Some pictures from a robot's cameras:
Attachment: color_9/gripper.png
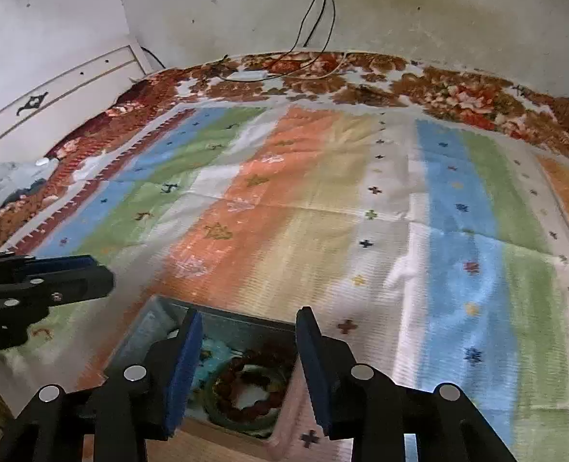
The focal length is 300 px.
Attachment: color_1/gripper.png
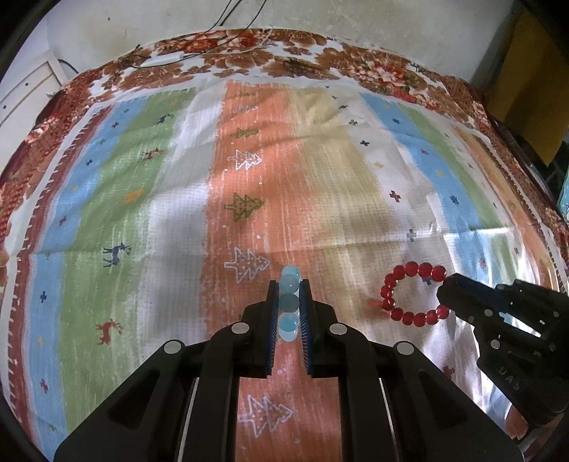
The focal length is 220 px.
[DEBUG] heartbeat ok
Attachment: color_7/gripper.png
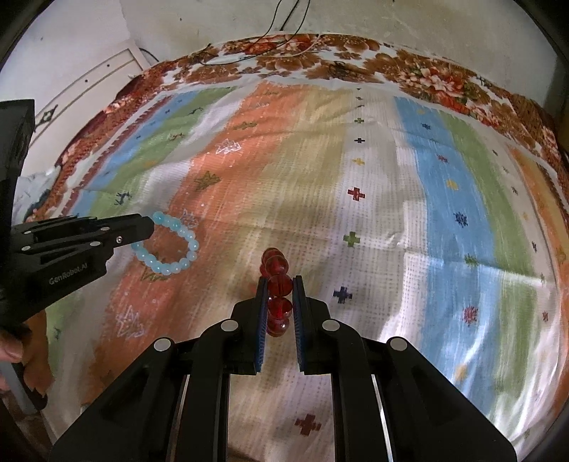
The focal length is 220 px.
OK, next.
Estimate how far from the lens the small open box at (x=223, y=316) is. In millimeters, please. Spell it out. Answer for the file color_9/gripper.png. Two hundred twenty-one millimetres
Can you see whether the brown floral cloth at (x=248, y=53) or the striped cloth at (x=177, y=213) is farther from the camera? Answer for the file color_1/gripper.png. The brown floral cloth
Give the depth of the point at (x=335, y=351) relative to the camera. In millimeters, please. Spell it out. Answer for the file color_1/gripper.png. Sixty-five millimetres
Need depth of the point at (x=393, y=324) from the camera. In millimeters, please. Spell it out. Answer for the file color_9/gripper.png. Two hundred sixty-six millimetres
